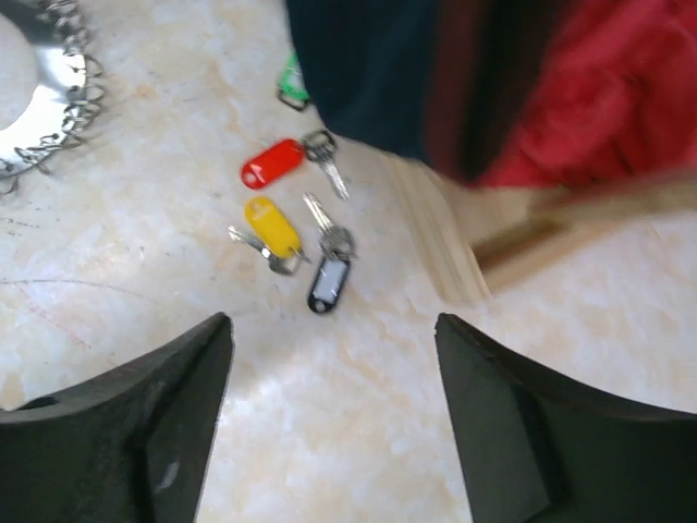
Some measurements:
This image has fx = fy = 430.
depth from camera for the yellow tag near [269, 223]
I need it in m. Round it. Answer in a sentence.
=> The yellow tag near [269, 223] lies at roughly 0.30 meters from the camera.
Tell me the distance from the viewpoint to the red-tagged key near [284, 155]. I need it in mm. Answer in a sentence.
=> From the lens, the red-tagged key near [284, 155] is about 301 millimeters away.
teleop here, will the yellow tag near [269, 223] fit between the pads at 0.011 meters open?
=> No.
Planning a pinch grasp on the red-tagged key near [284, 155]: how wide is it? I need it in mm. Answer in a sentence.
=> The red-tagged key near [284, 155] is roughly 21 millimeters across.
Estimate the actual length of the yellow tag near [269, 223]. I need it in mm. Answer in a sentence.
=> A ruler laid along the yellow tag near [269, 223] would read about 49 millimeters.
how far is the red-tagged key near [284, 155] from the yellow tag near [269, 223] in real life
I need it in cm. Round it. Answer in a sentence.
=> The distance of the yellow tag near [269, 223] from the red-tagged key near [284, 155] is about 5 centimeters.
